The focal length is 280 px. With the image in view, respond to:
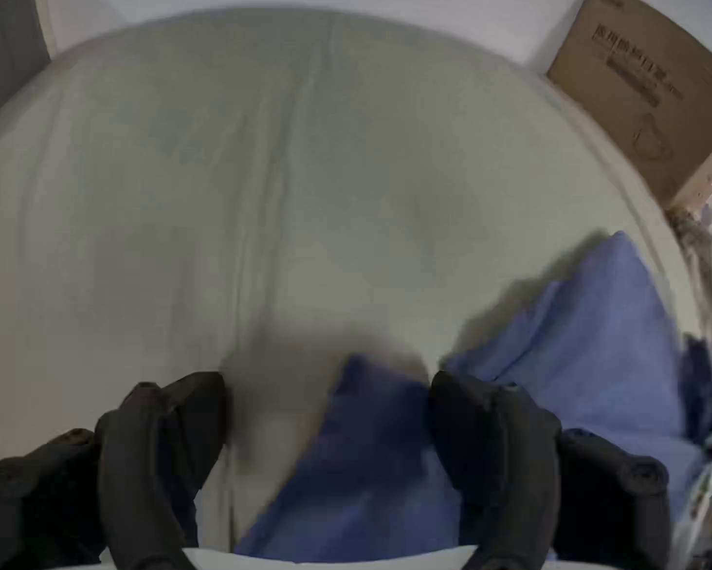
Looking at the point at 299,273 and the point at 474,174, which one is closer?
the point at 299,273

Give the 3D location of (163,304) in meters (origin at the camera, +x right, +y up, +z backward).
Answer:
(-0.082, -0.010, -0.100)

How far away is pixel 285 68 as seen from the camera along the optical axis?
0.222 meters

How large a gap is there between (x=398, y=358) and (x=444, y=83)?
1.152 feet

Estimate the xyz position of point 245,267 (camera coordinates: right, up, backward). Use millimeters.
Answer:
(-50, 7, -117)

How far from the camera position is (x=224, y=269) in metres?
0.114

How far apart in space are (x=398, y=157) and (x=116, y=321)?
0.636 feet

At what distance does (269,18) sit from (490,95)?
0.431m

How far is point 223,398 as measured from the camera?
0.298ft

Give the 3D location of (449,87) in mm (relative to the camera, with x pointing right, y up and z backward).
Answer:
(128, 248, -283)

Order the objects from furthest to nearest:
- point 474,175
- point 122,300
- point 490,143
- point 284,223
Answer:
point 490,143, point 474,175, point 284,223, point 122,300

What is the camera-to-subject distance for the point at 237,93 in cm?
18.5

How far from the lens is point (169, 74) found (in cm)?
19.1

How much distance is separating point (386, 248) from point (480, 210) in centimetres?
8.2

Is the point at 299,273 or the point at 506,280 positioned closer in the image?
the point at 299,273

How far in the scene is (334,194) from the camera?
14.9cm

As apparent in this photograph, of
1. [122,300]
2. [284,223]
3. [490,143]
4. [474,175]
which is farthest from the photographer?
[490,143]

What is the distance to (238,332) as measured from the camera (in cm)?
10.4

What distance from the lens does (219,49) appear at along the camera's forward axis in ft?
0.770

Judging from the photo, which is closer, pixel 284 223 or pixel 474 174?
pixel 284 223

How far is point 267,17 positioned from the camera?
34.5 centimetres

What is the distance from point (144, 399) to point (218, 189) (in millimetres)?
115

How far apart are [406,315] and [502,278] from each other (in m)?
0.069
